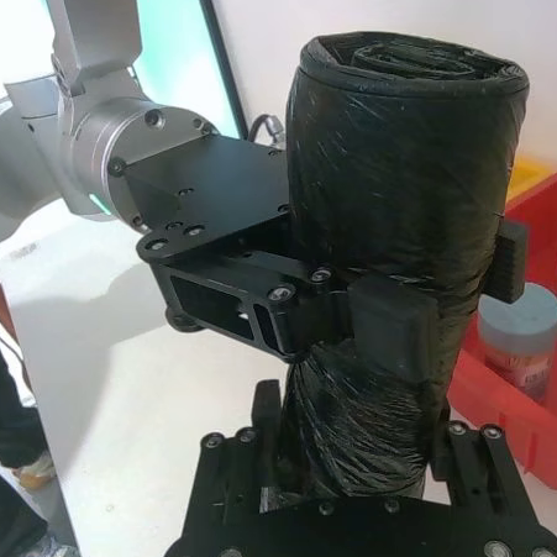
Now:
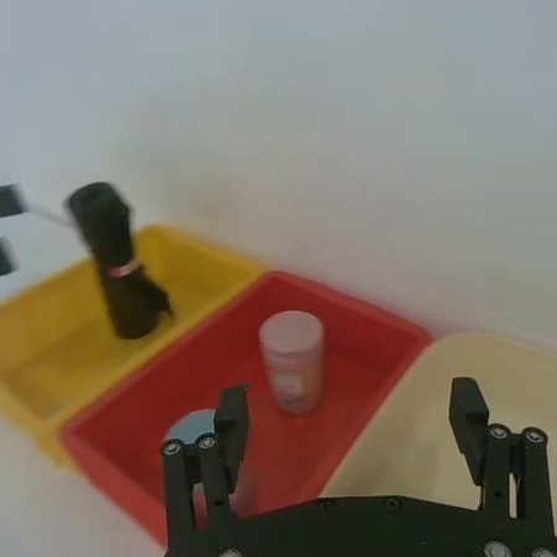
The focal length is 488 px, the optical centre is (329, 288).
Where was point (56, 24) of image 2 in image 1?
out of view
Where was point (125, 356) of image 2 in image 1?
hidden
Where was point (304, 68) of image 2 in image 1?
out of view
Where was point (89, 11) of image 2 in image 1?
out of view
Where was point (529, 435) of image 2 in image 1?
on the gripper
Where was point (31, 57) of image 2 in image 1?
out of view
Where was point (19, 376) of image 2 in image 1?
hidden
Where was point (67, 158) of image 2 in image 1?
hidden
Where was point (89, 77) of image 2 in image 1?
out of view
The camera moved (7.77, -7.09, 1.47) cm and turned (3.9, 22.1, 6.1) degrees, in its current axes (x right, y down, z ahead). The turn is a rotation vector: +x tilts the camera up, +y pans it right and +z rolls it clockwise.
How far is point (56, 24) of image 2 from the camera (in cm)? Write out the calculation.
Same point in image 1: out of view, so can't triangulate
Estimated depth: about 49.9 cm
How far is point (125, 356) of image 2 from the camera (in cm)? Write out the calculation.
Same point in image 1: hidden, so can't triangulate
Estimated depth: about 48.6 cm
